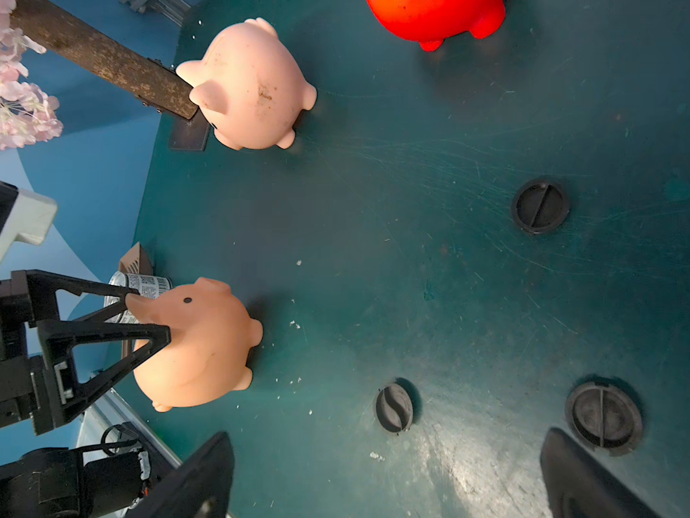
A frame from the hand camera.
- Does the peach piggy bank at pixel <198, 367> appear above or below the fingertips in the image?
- above
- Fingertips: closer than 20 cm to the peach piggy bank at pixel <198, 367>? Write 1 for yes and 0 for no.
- 0
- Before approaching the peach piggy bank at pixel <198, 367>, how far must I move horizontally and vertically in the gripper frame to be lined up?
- left by 17.0 cm, down by 12.1 cm
